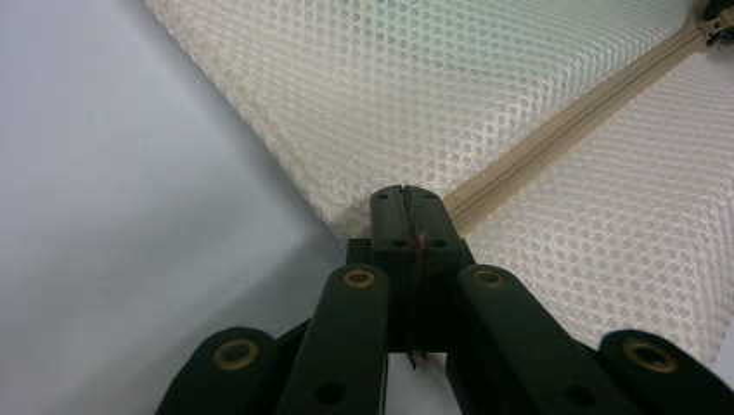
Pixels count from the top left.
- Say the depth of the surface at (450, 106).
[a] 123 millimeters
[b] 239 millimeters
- a
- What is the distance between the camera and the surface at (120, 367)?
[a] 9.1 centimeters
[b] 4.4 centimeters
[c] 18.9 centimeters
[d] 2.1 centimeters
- a
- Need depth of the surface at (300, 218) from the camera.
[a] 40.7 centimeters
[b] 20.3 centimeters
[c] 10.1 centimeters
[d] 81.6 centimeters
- c
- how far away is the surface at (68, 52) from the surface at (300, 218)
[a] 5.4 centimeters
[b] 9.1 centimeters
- b
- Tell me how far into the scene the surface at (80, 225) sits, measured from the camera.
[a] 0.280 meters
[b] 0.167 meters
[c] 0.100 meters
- c
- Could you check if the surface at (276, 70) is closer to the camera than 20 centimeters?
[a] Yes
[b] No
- a
